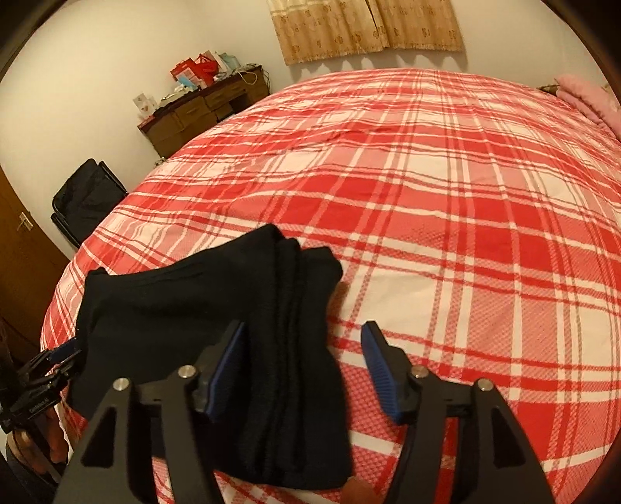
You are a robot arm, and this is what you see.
**Question:** Is point (351,320) more distant from the camera than 20 cm? Answer yes or no.
**Answer:** No.

**Question:** Is the distance from the camera to point (243,261) greater than the distance to point (239,417)? Answer yes or no.
**Answer:** Yes.

**Question:** Which one is closer to the lens, point (292,318) or point (125,198), in this image? Reply in plain English.
**Answer:** Point (292,318), it seems.

**Question:** Depth to point (123,362), please. Reply in plain English.
**Answer:** It's 13.2 cm away.

**Question:** From where this photo was taken, how far away is point (322,339)? Reply in plain English.
**Answer:** About 11.5 cm from the camera.

**Question:** what's the real distance point (322,339) to point (125,198)
Reply in plain English.
**Answer:** About 57.4 cm apart.

